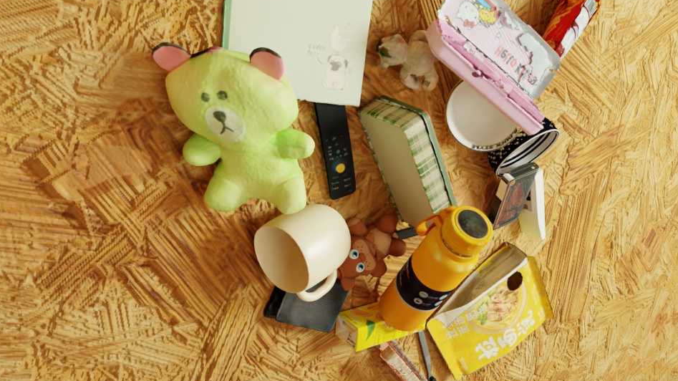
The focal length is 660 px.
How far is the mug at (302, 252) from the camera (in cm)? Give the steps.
Edge pixels: (310, 205), (310, 302)
True size: about 12.4 cm
Size in the image = 302 - 205 = 97 px
Depth = focal length * true size / size in the image = 660 * 12.4 / 97 = 84.4 cm
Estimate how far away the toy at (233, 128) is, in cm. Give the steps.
Edge pixels: (155, 47), (302, 209)
True size: about 24.2 cm
Size in the image = sqrt((302 - 155)^2 + (209 - 47)^2) = 219 px
Depth = focal length * true size / size in the image = 660 * 24.2 / 219 = 72.9 cm
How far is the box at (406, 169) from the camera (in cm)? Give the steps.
Edge pixels: (384, 96), (431, 215)
True size: about 17.7 cm
Size in the image = sqrt((431 - 384)^2 + (215 - 96)^2) = 128 px
Depth = focal length * true size / size in the image = 660 * 17.7 / 128 = 91.3 cm
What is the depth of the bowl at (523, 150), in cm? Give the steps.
Edge pixels: (491, 168), (557, 128)
True size: about 12.4 cm
Size in the image = sqrt((557 - 491)^2 + (168 - 128)^2) = 77 px
Depth = focal length * true size / size in the image = 660 * 12.4 / 77 = 106.3 cm
